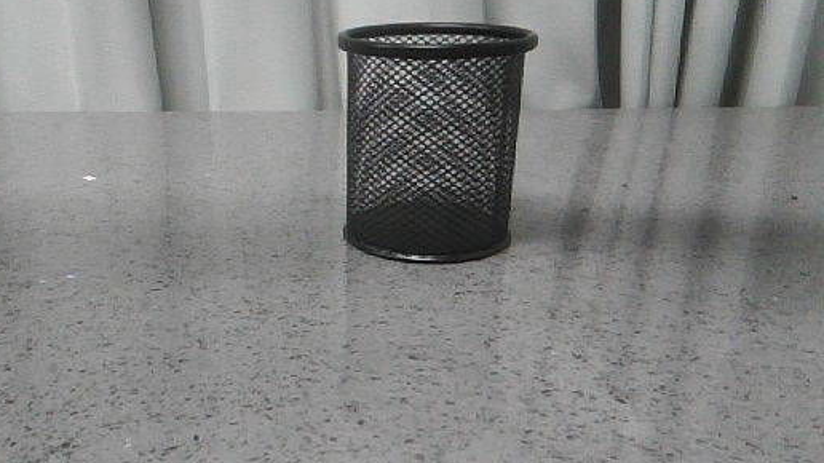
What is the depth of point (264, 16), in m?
0.646
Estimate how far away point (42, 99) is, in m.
0.707
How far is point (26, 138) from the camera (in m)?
0.722
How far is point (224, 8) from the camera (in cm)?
64.1
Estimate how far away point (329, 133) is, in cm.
74.7
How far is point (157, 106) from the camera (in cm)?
67.9
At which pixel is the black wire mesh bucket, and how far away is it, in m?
(433, 114), 0.332 m
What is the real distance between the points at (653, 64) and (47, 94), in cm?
53.4
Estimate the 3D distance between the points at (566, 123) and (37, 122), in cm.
48.1
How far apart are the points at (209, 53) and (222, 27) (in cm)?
2.6
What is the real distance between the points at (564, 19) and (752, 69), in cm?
17.5
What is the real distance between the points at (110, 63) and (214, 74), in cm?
8.6
